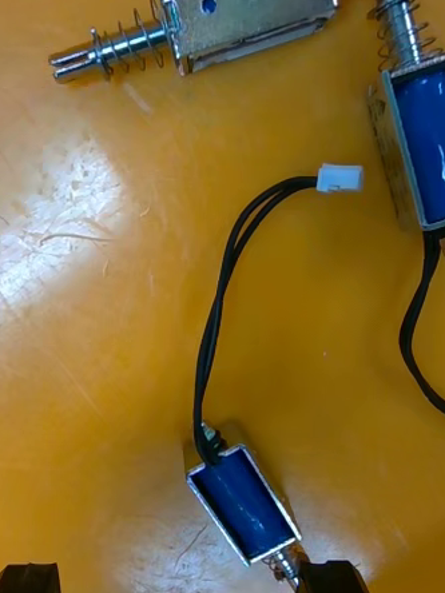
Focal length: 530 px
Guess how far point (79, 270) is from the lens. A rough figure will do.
12cm.
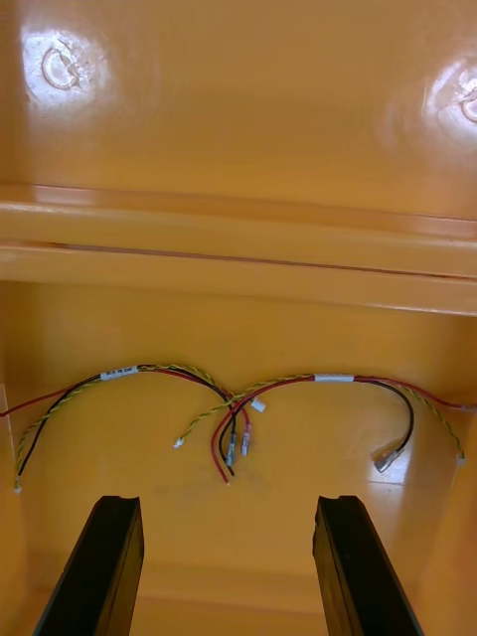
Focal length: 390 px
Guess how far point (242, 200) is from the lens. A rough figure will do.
21cm.
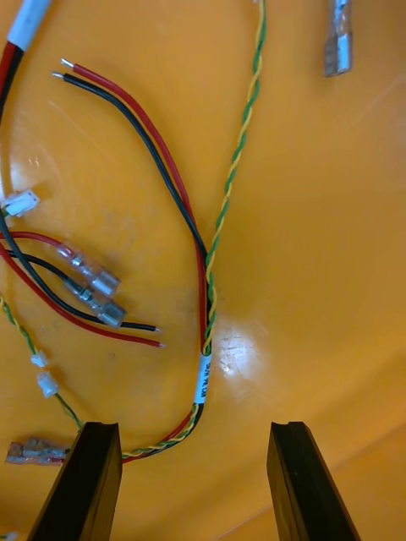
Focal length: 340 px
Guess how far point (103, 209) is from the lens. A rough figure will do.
10cm.
